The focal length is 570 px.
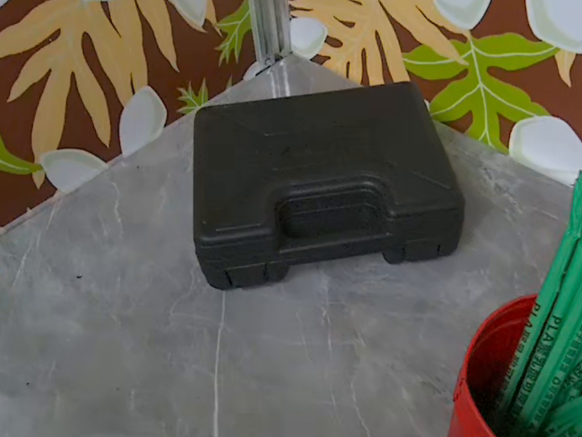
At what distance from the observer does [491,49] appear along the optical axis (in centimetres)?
60.2

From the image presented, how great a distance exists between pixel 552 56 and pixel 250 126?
29.6cm

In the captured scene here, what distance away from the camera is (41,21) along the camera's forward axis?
2.025 ft

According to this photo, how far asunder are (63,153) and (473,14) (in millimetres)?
467

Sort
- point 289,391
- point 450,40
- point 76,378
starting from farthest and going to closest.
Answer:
point 450,40, point 76,378, point 289,391

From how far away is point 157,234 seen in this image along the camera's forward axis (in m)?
0.574

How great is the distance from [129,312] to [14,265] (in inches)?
5.36

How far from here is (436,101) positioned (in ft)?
2.259

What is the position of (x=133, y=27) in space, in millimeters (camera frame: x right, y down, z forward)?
(-170, -190, 693)

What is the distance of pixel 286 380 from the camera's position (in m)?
0.442

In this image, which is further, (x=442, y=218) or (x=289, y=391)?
(x=442, y=218)

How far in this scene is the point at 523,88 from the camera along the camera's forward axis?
59.6 centimetres

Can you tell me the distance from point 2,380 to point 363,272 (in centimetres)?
31.6

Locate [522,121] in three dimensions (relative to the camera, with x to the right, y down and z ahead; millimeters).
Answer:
(250, -93, 611)

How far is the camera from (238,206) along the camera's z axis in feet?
1.613

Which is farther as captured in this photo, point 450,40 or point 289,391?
point 450,40

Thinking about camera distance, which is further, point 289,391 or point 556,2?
point 556,2

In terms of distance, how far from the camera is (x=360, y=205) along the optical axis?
51.0 cm

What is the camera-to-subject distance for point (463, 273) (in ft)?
1.642

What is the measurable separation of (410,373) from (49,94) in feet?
1.539

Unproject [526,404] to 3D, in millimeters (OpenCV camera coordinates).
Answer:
(129, 94, 287)

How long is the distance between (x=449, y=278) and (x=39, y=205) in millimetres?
473

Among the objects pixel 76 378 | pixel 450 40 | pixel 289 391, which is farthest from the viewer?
pixel 450 40
